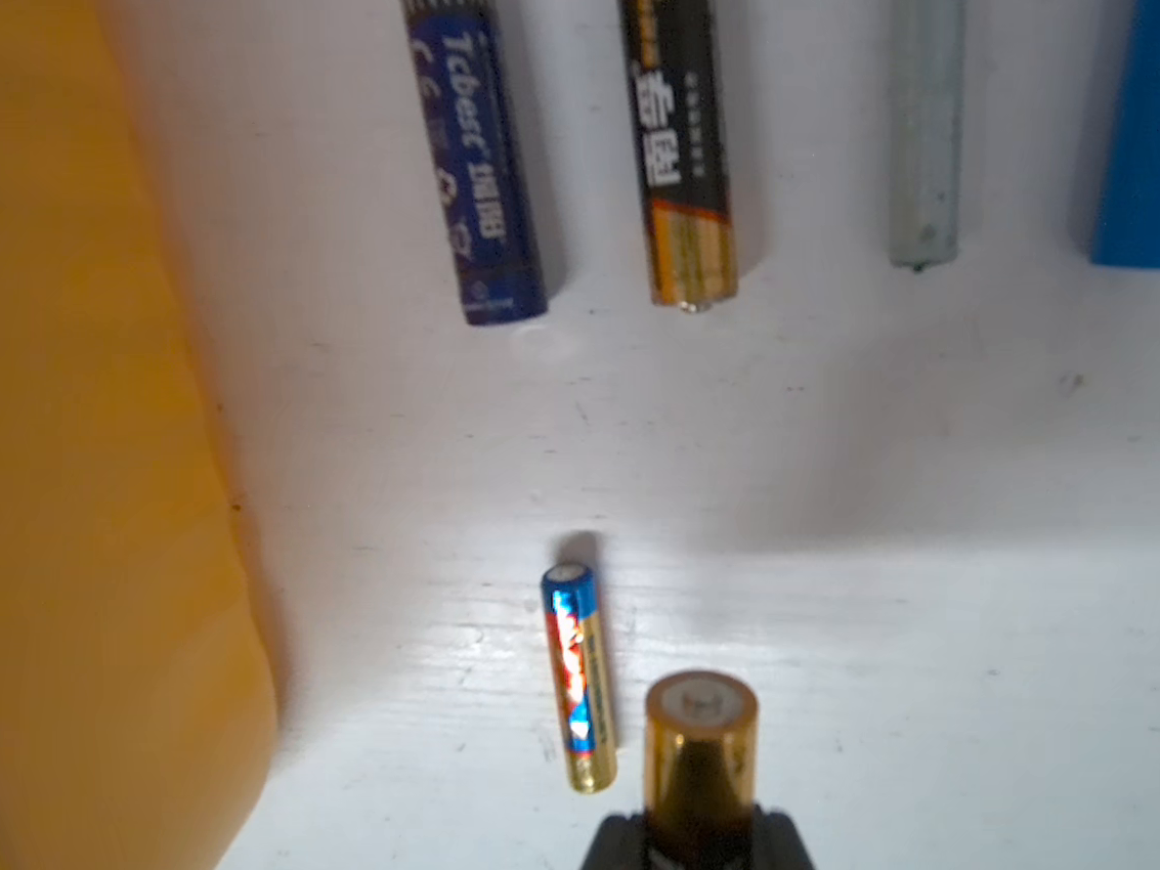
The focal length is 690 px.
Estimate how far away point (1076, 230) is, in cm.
11.0
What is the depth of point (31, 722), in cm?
8.0
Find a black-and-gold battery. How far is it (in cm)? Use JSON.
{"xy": [700, 752], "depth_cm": 7.9}
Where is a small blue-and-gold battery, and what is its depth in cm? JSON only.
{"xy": [581, 682], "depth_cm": 12.7}
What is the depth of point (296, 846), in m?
0.151
